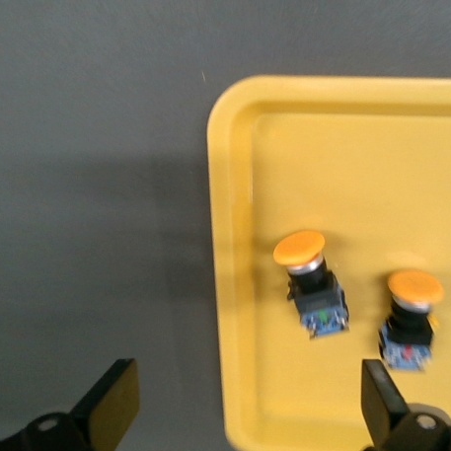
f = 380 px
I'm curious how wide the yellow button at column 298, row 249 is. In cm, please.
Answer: The estimated width of the yellow button at column 298, row 249 is 3.8 centimeters.
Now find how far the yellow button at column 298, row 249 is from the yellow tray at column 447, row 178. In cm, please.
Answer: The estimated distance from the yellow button at column 298, row 249 to the yellow tray at column 447, row 178 is 11.8 centimeters.
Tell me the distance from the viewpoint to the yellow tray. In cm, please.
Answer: The camera is separated from the yellow tray by 27.1 centimeters.
